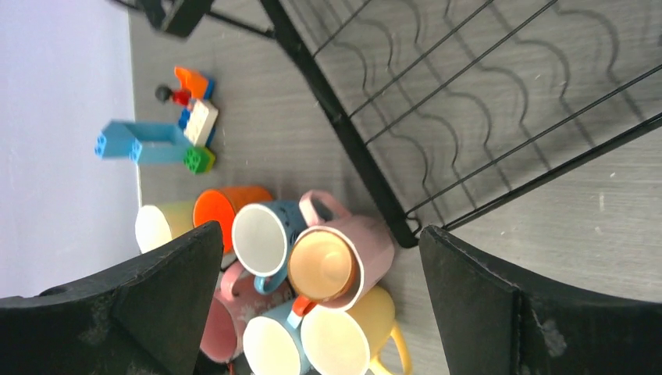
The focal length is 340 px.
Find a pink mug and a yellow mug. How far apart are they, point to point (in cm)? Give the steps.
Pink mug: pixel (240, 304), depth ≈ 41.3 cm
Yellow mug: pixel (346, 336), depth ≈ 33.8 cm
Gap across the image ≈ 12.6 cm
Depth gap = 41.3 - 33.8 = 7.5 cm
Straight-line distance = √(gap across the image² + depth gap²) = √(12.6² + 7.5²) = 14.7 cm
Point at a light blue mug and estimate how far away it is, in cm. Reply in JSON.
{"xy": [269, 226], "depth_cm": 39.1}
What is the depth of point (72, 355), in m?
0.06
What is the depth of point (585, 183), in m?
0.30
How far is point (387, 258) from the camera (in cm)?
36.9
